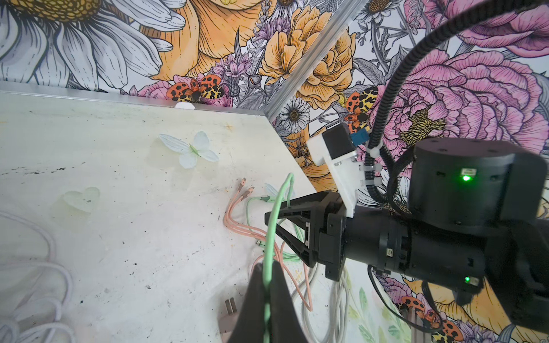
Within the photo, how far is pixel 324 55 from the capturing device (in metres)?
0.618

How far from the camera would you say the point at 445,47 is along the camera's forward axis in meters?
0.445

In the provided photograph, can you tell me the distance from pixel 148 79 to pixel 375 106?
0.573 metres

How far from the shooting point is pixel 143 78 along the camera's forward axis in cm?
39.1

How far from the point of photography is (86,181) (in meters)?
0.255

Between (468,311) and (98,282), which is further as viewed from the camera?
(468,311)

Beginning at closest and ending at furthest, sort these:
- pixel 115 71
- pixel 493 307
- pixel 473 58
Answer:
pixel 115 71
pixel 473 58
pixel 493 307

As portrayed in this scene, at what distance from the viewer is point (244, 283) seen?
304mm

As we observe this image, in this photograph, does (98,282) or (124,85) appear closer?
(98,282)

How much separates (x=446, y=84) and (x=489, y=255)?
0.452 meters

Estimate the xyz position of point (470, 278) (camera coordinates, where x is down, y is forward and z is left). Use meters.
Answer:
(0.087, 0.160, -0.168)

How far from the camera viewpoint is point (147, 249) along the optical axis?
9.94 inches

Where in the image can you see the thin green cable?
(270, 232)

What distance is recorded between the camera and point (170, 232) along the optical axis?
0.921 feet

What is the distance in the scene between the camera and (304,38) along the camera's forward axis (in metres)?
0.572

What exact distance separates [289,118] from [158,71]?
0.449 metres

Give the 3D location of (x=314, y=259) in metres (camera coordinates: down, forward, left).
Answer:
(0.097, 0.213, -0.051)

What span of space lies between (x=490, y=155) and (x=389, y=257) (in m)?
0.110
